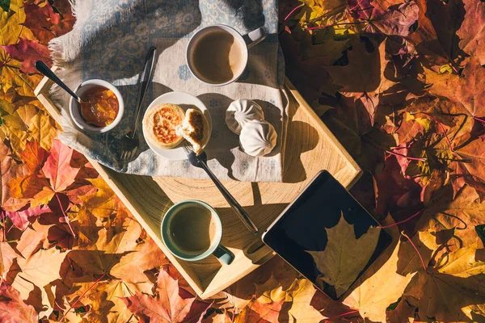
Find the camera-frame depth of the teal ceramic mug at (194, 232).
about 89.9 centimeters

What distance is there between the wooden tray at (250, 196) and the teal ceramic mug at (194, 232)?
about 10.1 centimeters

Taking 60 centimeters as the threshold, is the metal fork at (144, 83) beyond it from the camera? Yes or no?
yes

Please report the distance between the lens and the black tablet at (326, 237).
about 86.4 centimeters

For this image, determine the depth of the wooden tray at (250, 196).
about 90.8 centimeters

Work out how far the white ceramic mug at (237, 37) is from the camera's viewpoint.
about 86.1 centimeters

